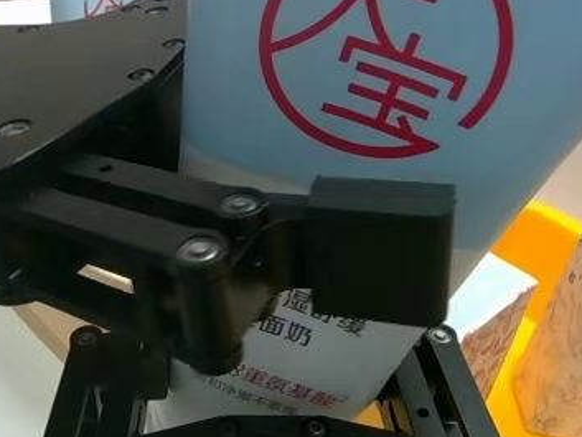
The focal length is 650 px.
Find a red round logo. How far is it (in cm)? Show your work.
Pixel: (401, 83)
Edge pixels: (261, 37), (511, 37)
Span in pixels = 511 - 261 = 250 px
Real span ~ 3.6 cm
Distance = focal length * real span / span in pixels = 650 * 3.6 / 250 = 9.4 cm
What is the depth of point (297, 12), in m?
0.096
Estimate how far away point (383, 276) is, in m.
0.093
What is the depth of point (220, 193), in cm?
9.9
